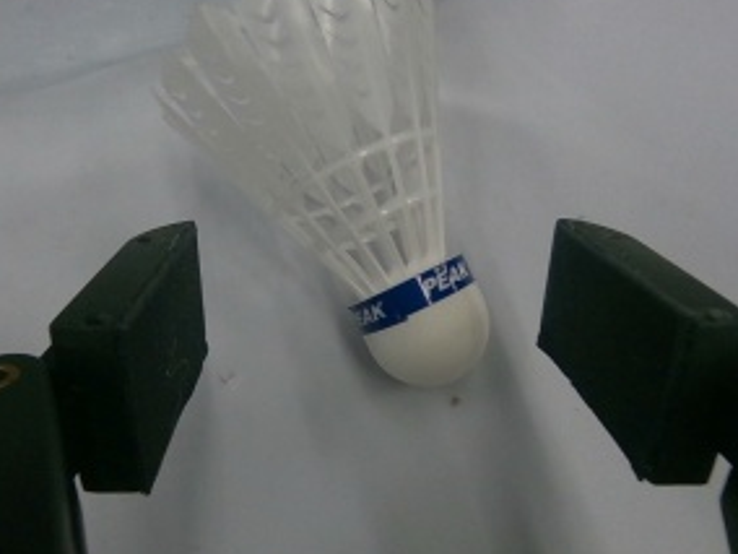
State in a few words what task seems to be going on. Positioning a gripper to grasp an object
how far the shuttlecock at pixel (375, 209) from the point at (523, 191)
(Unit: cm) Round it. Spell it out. six centimetres
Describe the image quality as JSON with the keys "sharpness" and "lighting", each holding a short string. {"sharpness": "slightly soft", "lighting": "dim and diffuse"}
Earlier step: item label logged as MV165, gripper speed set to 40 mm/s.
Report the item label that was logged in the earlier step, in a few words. Item label MV165
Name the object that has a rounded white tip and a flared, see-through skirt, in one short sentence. It is a badminton shuttlecock.
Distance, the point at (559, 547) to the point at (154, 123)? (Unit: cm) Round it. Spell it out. fourteen centimetres
